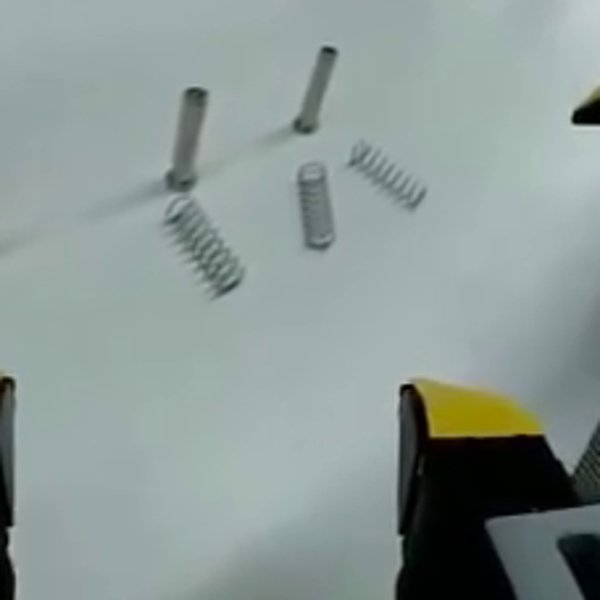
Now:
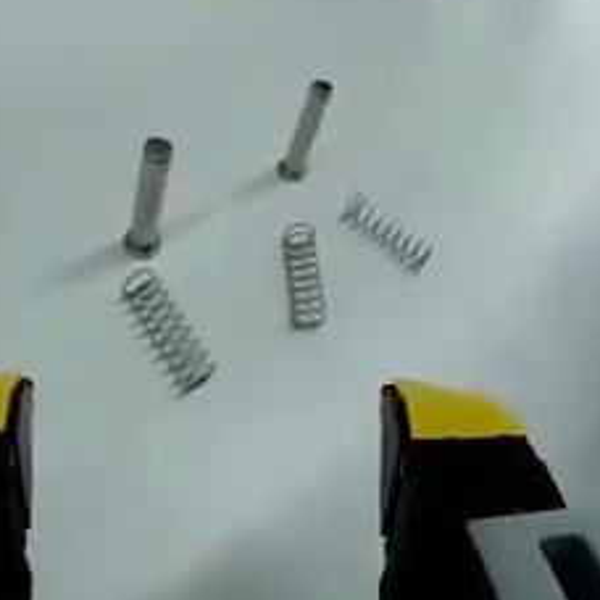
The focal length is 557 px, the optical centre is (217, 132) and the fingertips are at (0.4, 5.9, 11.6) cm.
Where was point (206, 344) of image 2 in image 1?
[237, 255]
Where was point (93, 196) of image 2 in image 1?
[130, 145]
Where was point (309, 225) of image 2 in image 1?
[320, 164]
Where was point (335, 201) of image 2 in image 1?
[343, 150]
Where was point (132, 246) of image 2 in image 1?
[173, 181]
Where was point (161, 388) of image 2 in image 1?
[199, 292]
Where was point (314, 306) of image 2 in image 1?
[325, 230]
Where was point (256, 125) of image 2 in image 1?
[274, 88]
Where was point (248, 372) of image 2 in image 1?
[271, 282]
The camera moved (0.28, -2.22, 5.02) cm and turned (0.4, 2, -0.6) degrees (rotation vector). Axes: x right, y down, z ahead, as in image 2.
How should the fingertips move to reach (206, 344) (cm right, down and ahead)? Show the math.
Match in image 1: (237, 255)
Lens distortion: too large to triangulate
Depth ≈ 21.2 cm
Right of the camera ≈ -0.4 cm
Down from the camera ≈ 8.5 cm
Offset = (right, down, depth) - fingertips = (-0.4, 8.5, 21.2) - (0.4, 5.9, 11.6) = (-0.8, 2.6, 9.6) cm
Between the fingers? no
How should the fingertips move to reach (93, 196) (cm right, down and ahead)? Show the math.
Match in image 1: (130, 145)
Lens distortion: small
With the camera's turn undone = (130, 145) rotated by (-0.4, -2, 0.6) degrees = (110, 148)
Shift in y = 148 - 196 = -48 px
Pixels from centre = 148 - 132 = 16 px
Depth = (focal length · move down - pixels from centre · move ahead) / shift = (557 · (-2.22) - 16 · 5.02) / (-48) = (-1236.54 - 80.32) / (-48) = -1316.86 / (-48) = 27.4 cm
Right of the camera ≈ -6.3 cm
Down from the camera ≈ 3.2 cm
Offset = (right, down, depth) - fingertips = (-6.3, 3.2, 27.4) - (0.4, 5.9, 11.6) = (-6.7, -2.7, 15.8) cm
Between the fingers? no
